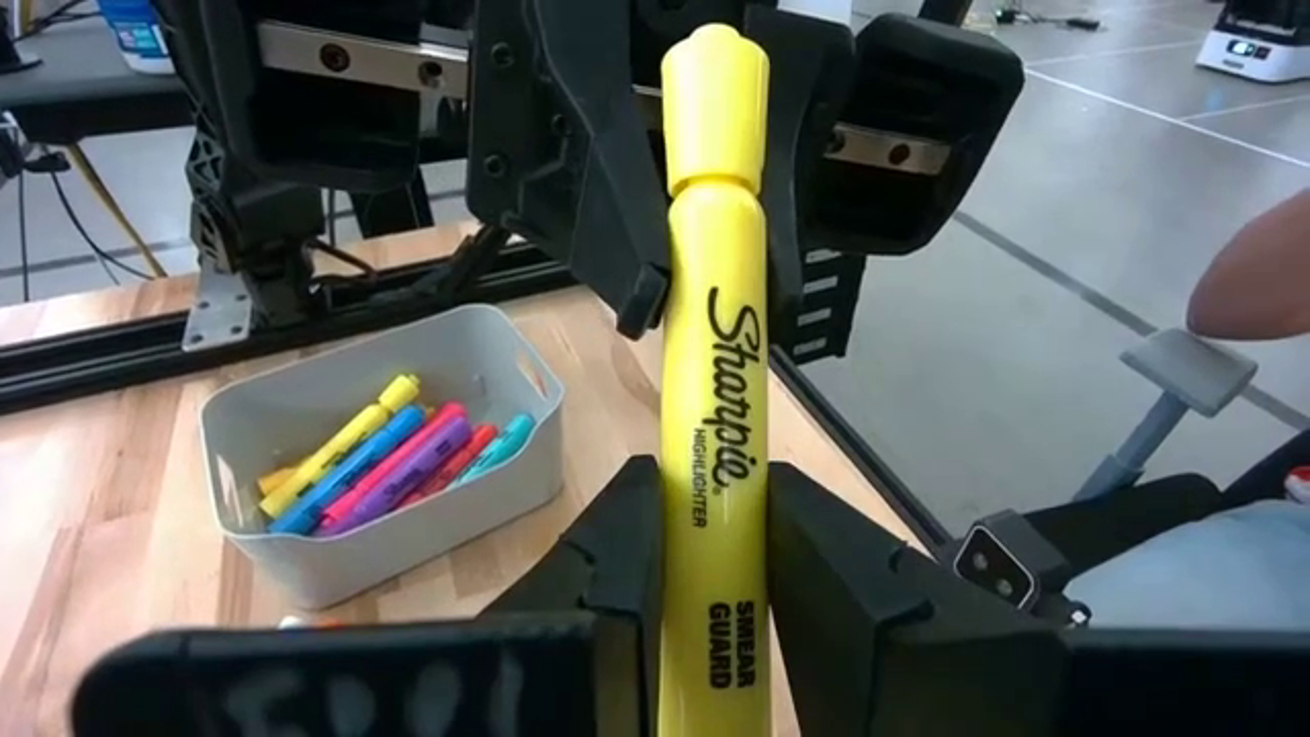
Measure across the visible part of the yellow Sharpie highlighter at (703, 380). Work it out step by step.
Real size ≈ 1.6 cm
Edges: (662, 380), (766, 380)
Size in pixels = 766 − 662 = 104 px
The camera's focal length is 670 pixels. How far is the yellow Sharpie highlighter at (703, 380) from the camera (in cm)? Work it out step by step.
Depth = focal length × real size / size in pixels = 670 × 1.6 / 104 = 10.3 cm
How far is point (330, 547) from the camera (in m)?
0.351
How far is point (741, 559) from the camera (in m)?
0.093
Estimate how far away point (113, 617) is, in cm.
37.8
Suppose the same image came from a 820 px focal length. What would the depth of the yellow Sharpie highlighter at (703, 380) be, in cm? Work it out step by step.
Depth = focal length × real size / size in pixels = 820 × 1.6 / 104 = 12.6 cm
